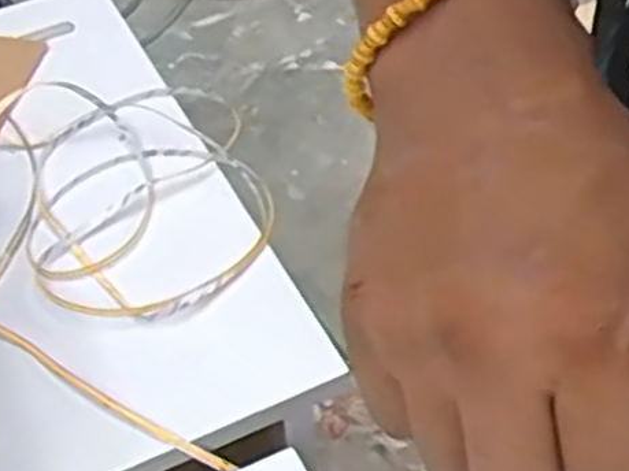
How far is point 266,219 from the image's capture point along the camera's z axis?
0.86m

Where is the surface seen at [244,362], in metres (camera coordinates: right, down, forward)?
(-0.064, 0.116, 0.907)

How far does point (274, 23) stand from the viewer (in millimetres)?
1876

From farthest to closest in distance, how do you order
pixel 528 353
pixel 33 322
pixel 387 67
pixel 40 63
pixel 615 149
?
pixel 40 63 > pixel 33 322 > pixel 387 67 > pixel 615 149 > pixel 528 353

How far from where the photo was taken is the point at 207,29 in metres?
1.88

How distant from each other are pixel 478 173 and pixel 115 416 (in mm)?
530

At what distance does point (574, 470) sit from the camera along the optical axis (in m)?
0.23

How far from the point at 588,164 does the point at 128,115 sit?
0.75 meters

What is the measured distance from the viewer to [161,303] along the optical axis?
30.86 inches

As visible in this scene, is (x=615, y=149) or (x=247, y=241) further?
(x=247, y=241)

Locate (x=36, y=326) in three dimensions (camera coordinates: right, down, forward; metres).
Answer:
(-0.231, 0.076, 0.808)

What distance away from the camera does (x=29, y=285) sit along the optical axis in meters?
0.82

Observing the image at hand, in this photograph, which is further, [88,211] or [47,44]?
[47,44]

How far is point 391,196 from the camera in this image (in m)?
0.27

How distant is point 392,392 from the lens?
27.5cm

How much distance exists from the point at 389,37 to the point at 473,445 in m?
0.12

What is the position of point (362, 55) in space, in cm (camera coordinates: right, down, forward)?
(1.4, -5.1, 28.5)

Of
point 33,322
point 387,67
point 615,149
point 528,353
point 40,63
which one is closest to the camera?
point 528,353

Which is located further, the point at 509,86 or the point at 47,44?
the point at 47,44

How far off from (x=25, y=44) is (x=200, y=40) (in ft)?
2.63

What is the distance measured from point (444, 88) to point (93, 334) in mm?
594

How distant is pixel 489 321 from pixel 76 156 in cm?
75.5

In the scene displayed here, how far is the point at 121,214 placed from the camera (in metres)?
0.87
